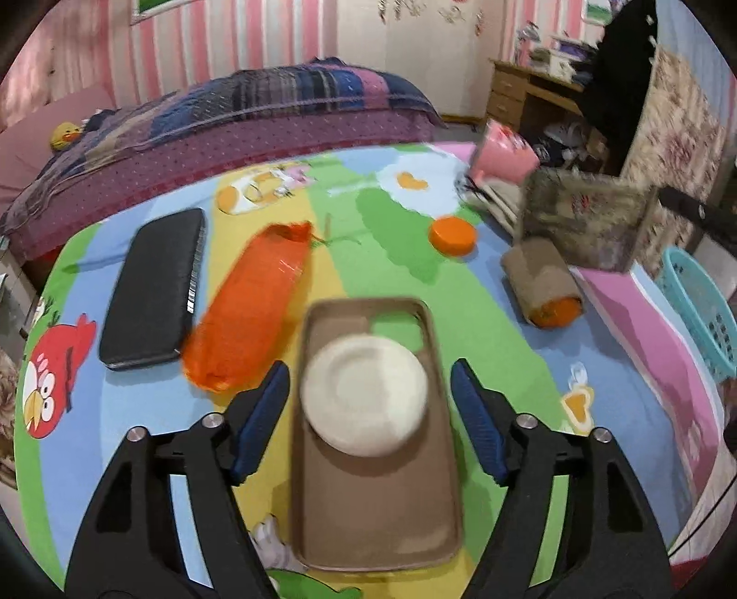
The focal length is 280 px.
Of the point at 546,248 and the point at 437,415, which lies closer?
the point at 437,415

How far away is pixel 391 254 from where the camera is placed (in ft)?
0.699

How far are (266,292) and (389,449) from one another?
11.2 centimetres

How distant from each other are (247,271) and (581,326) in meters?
0.245

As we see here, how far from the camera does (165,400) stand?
0.128 meters

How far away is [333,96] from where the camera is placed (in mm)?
770

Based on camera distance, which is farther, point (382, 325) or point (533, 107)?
point (533, 107)

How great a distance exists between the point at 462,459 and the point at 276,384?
0.309 feet

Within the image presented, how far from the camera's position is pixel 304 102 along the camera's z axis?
754mm

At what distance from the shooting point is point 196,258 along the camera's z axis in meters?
0.191

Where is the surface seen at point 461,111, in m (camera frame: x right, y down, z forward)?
(0.878, -1.722, 2.195)

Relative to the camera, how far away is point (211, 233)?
0.223 metres

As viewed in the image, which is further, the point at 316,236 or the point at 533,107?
the point at 533,107

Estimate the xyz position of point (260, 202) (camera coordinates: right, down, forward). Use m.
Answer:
(-0.103, -0.086, 0.249)

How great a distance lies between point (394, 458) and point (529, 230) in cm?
17.5

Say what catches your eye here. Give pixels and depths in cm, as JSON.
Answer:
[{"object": "orange cap", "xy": [453, 236], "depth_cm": 21.4}, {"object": "brown phone case", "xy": [378, 507], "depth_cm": 9.9}, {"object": "white round tape roll", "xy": [364, 394], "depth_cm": 11.8}, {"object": "cardboard roll", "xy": [541, 286], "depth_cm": 15.7}, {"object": "table", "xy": [491, 338], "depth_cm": 16.6}, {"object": "orange wrapper", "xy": [249, 318], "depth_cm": 15.4}]

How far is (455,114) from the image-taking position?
2.212 metres

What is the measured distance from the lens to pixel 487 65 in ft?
6.074
